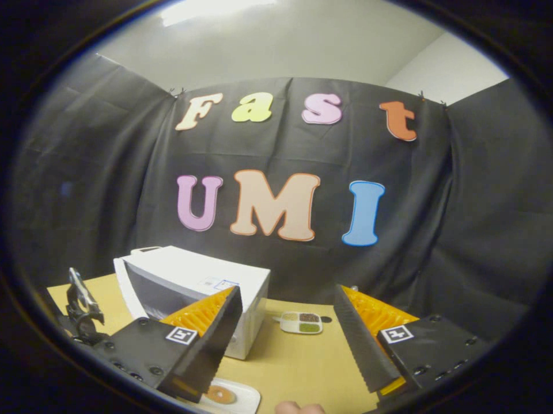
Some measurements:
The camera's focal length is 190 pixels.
closer: the microwave seen at (195, 276) or the spot at pixel (185, 222) = microwave seen at (195, 276)
closer: the spot at pixel (204, 82) or the spot at pixel (405, 120) = spot at pixel (405, 120)
camera range to the spot at pixel (303, 179) (m) = 0.763
